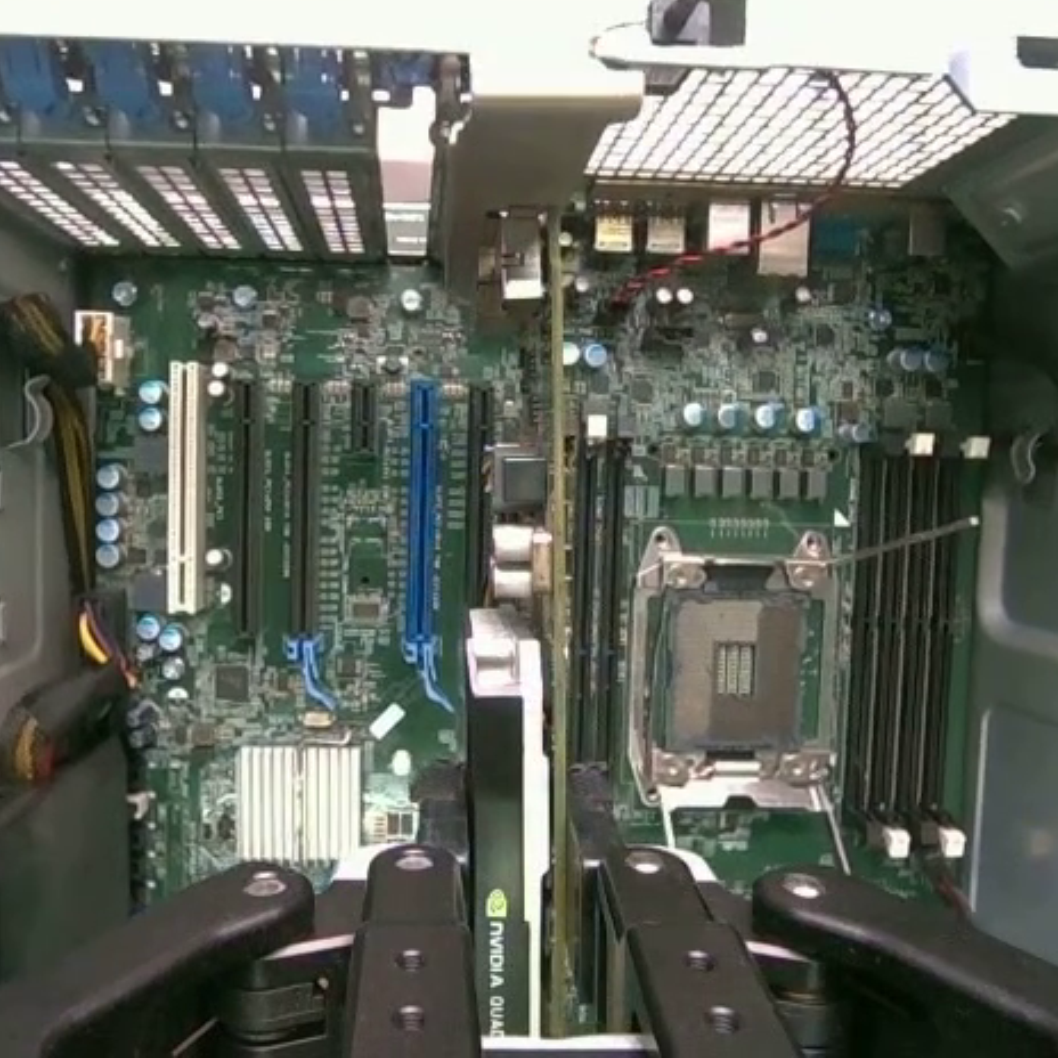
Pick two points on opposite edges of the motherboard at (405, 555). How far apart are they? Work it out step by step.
True span ≈ 31.6 cm
Endpoints: (96, 558), (969, 551)
Apparent span = sqrt((969 - 96)^2 + (558 - 551)^2) = 873 px
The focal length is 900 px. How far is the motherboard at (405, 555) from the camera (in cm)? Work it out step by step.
Depth = focal length * true span / apparent span = 900 * 31.6 / 873 = 32.6 cm
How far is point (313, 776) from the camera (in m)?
0.320
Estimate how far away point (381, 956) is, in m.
0.084
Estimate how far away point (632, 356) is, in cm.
32.4
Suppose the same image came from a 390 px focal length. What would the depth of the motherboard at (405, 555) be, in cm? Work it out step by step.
Depth = focal length * true span / apparent span = 390 * 31.6 / 873 = 14.1 cm
